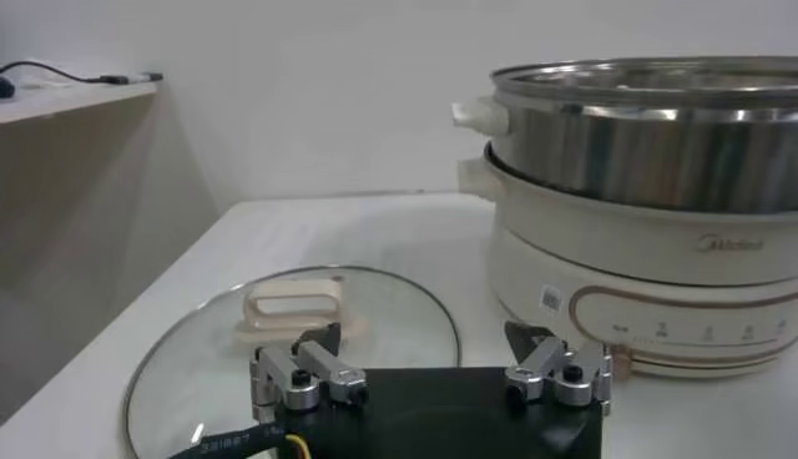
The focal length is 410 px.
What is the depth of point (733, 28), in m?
0.596
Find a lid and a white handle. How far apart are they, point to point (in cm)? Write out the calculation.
Lid: at (187, 401), depth ≈ 32.7 cm
White handle: at (303, 319), depth ≈ 35.5 cm
Offset across the image ≈ 10.6 cm
Depth offset = 35.5 - 32.7 = 2.8 cm
Distance = √(offset across the image² + depth offset²) = √(10.6² + 2.8²) = 11.0 cm
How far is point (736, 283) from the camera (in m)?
0.274
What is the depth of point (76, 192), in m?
0.727
